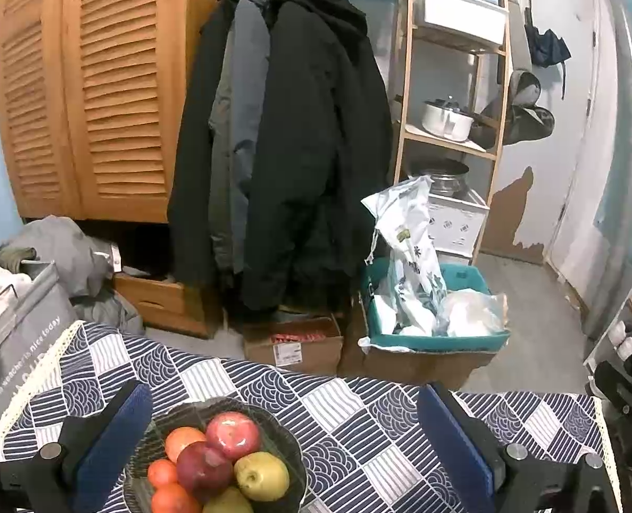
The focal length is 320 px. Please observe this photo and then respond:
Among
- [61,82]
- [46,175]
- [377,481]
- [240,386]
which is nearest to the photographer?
[377,481]

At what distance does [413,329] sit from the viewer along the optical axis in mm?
696

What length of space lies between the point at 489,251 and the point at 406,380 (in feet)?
4.557

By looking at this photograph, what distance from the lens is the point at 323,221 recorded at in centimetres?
74.2

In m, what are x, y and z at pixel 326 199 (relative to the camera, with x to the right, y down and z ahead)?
(0.024, -0.127, 0.708)

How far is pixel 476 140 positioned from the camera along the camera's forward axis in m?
0.884

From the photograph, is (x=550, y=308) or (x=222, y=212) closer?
(x=222, y=212)

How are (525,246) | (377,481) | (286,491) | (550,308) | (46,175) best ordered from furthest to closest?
(525,246), (550,308), (46,175), (377,481), (286,491)

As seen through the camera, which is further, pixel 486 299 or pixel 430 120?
pixel 430 120

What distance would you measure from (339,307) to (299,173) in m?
0.496

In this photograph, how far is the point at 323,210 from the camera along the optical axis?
725mm

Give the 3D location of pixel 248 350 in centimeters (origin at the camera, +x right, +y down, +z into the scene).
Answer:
(-18.1, 25.2, 82.7)

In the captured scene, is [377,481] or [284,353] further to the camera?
[284,353]

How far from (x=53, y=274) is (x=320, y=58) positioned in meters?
0.684

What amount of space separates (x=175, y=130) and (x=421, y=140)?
2.019ft

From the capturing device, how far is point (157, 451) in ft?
1.186

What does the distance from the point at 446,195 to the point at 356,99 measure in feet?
1.477

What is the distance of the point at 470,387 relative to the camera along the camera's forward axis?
3.116 feet

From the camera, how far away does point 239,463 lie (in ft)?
1.036

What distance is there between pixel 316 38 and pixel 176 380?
687 millimetres

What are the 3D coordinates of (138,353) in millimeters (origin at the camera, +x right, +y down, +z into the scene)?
(-314, 168, 490)

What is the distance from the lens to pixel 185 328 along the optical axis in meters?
0.964

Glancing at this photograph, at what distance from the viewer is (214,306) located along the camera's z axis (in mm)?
973
